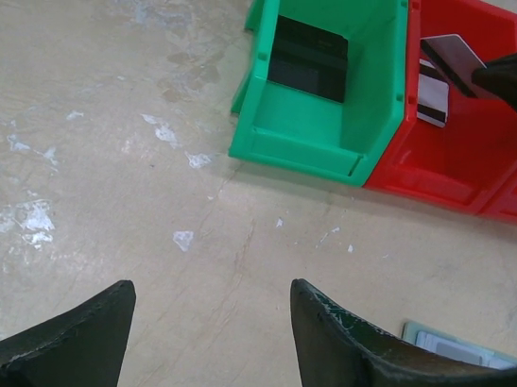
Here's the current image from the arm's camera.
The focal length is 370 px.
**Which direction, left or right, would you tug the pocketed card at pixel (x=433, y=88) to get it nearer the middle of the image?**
Left

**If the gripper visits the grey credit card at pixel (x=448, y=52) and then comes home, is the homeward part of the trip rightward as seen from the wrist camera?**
No

